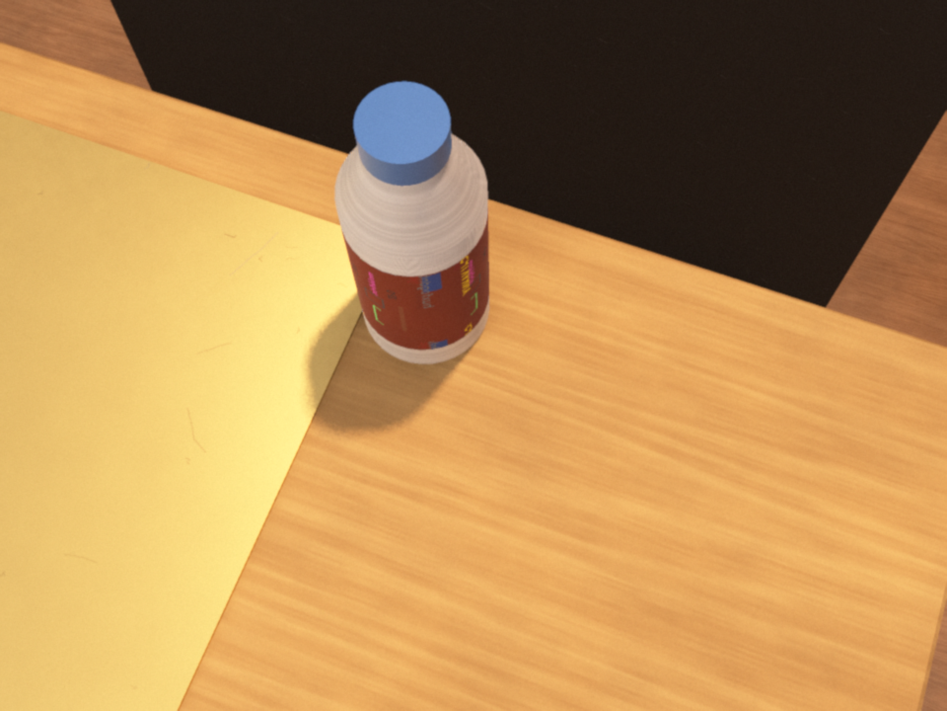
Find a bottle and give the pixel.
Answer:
(415, 225)

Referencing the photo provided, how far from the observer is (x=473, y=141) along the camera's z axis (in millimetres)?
1176

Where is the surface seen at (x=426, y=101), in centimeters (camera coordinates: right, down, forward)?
(-1.5, -7.9, 36.7)

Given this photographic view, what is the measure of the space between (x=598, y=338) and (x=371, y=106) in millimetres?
160

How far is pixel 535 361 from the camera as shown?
1.577ft

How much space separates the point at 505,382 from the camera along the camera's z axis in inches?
18.80

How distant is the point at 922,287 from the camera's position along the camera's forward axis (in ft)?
4.641

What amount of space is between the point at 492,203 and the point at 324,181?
0.075 metres

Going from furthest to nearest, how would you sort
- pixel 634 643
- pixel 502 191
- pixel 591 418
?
pixel 502 191, pixel 591 418, pixel 634 643

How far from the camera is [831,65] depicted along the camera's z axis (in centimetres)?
88.9

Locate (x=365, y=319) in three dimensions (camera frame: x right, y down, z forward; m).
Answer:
(-0.044, -0.015, 0.477)

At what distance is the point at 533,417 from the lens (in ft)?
1.547

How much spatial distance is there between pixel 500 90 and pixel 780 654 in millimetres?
739

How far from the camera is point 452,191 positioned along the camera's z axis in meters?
0.383

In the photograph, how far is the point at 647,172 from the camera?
3.643ft

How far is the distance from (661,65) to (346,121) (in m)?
0.394

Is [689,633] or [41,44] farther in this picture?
[41,44]

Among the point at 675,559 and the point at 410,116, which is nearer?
the point at 410,116
